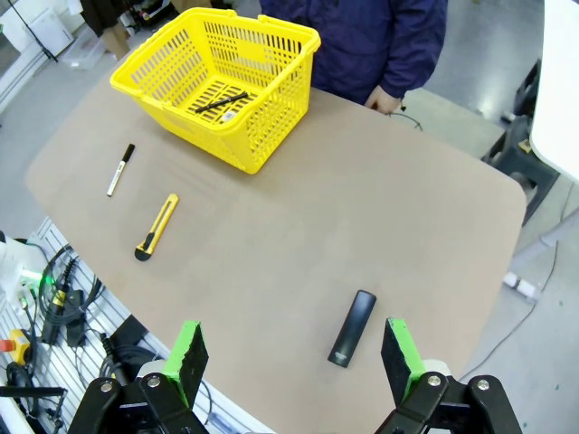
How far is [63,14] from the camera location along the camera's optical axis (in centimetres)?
248.6

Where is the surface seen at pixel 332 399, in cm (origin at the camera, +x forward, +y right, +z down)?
(44.7, 6.3, 26.0)

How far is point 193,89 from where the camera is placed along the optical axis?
71.1 centimetres

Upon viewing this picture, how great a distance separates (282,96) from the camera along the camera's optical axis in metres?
0.50

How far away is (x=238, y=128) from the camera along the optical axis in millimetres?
436

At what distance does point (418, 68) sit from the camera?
680 mm

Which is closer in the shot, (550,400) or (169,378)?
(169,378)

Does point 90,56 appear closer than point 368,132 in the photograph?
No

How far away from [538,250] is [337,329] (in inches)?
36.82

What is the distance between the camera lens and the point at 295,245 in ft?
1.81

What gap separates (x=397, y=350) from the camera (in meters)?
0.12

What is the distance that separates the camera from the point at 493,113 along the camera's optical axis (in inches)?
66.41

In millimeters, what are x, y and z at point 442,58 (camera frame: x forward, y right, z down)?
(1894, 1051, -1160)

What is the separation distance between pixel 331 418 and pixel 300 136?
0.51m

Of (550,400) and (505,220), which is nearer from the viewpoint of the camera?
(505,220)

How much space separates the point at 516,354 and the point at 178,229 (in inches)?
59.37

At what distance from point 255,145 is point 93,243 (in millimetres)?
413
